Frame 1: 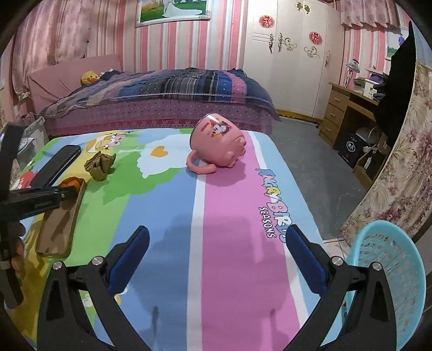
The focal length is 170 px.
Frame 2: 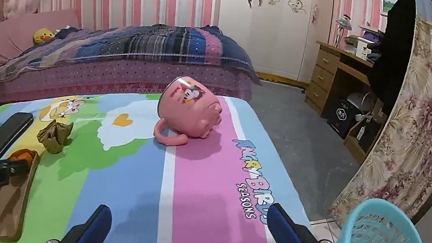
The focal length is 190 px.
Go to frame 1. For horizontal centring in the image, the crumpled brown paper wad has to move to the right.
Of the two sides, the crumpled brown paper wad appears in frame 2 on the left.
